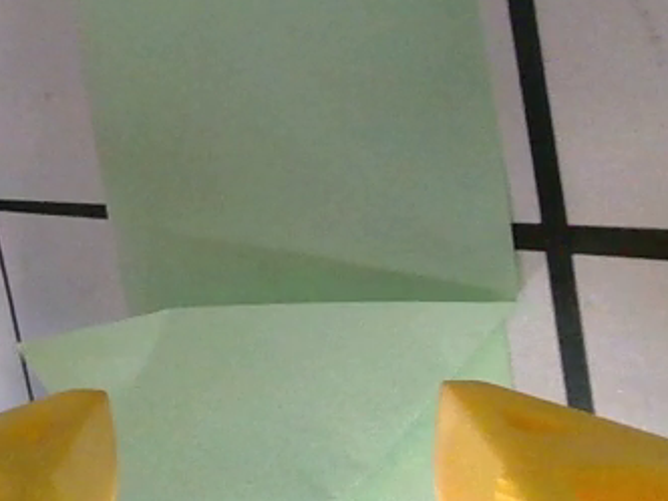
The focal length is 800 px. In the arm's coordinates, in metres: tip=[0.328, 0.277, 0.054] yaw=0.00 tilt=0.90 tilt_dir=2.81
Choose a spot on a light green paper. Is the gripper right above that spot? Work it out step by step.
Light green paper: pixel (296, 125)
Going straight down, the gripper lands at: (478, 324)
Error right in the image ≈ -0.037 m
Error up in the image ≈ 0.026 m
Image right, in the arm's axes = (cos(yaw), sin(yaw)) = (cos(0.00), sin(0.00)) = (1.000, 0.000)
Image up, in the arm's axes = (-sin(yaw), cos(yaw)) = (0.000, 1.000)
Move = error right × image right + error up × image up = -0.037 × (1.000, 0.000) + 0.026 × (0.000, 1.000) = (-0.037, 0.026) m
New position = tip + move = (0.328, 0.277) + (-0.037, 0.026) = (0.291, 0.303) m
Distance to move = √((-0.037)² + 0.026²) = 0.045 m
Lined up (within 0.02 m)? 0.045 ≥ 0.02, so no
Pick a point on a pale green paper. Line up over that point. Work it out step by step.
Pale green paper: pixel (274, 437)
Going straight down, the gripper lands at: (478, 324)
Error right in the image ≈ -0.044 m
Error up in the image ≈ -0.038 m
Image right, in the arm's axes = (cos(yaw), sin(yaw)) = (cos(0.00), sin(0.00)) = (1.000, 0.000)
Image up, in the arm's axes = (-sin(yaw), cos(yaw)) = (0.000, 1.000)
Move = error right × image right + error up × image up = -0.044 × (1.000, 0.000) + (-0.038) × (0.000, 1.000) = (-0.044, -0.038) m
New position = tip + move = (0.328, 0.277) + (-0.044, -0.038) = (0.284, 0.239) m
Distance to move = √((-0.044)² + (-0.038)²) = 0.058 m
Lined up before moving (within 0.02 m)? 0.058 ≥ 0.02, so no
